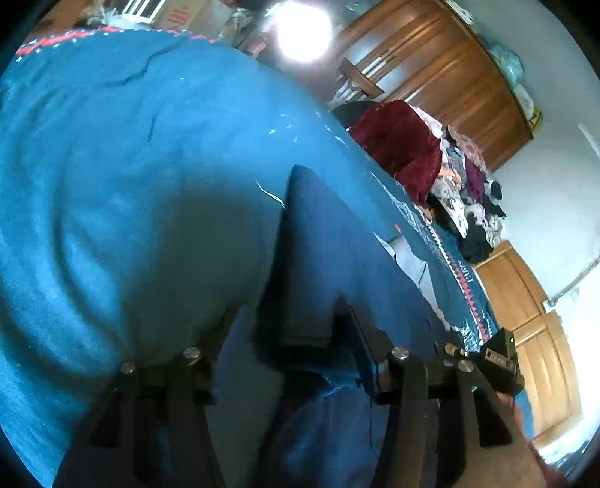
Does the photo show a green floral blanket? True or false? false
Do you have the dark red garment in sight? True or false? true
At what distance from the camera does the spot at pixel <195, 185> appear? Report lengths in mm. 128 mm
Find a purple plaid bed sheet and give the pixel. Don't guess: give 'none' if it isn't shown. none
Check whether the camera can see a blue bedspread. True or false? true
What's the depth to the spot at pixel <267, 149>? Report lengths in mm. 224 mm
